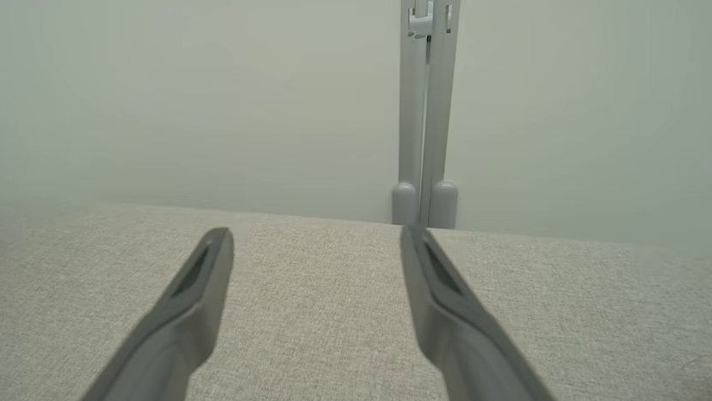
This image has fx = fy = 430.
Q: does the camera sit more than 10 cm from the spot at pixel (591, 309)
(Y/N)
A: Y
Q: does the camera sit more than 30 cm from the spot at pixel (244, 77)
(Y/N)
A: Y
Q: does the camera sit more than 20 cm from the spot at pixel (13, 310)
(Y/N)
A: Y
